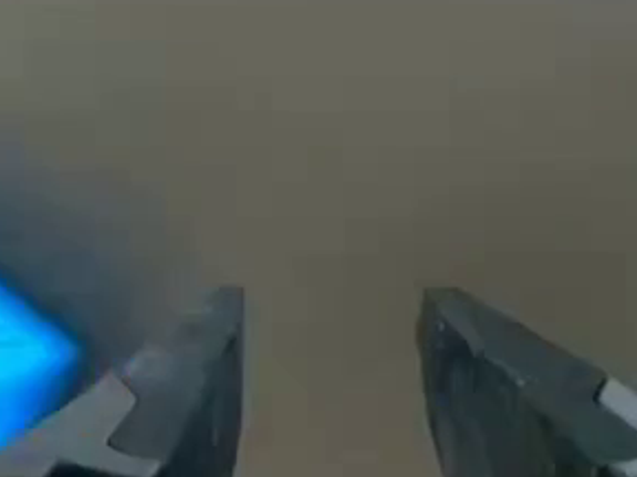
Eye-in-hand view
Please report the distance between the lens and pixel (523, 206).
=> Depth: 7.2 in.
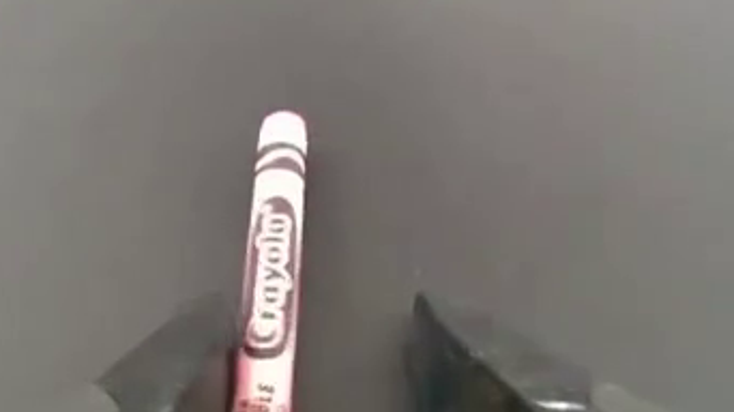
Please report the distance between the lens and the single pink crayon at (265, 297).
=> Depth: 4.0 in.
